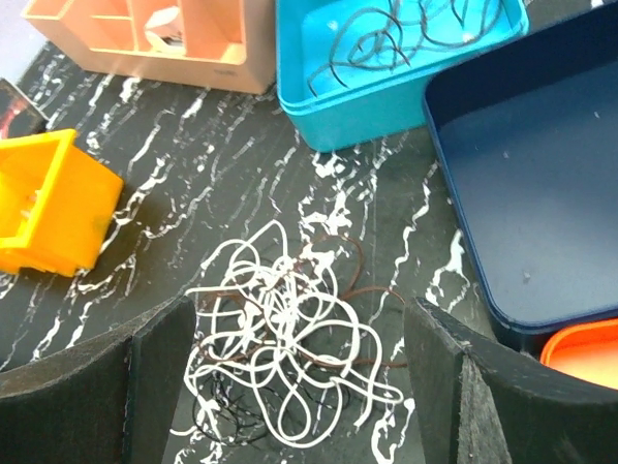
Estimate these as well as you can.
<question>If a hand at the photo's centre retreats from the dark blue tray at (593, 121), does it go left or right?</question>
<answer>left</answer>
<question>Which way, right or left, should the dark blue tray at (593, 121) be pushed, as seen from the camera, to bring it to the middle of the picture?</question>
<answer>left</answer>
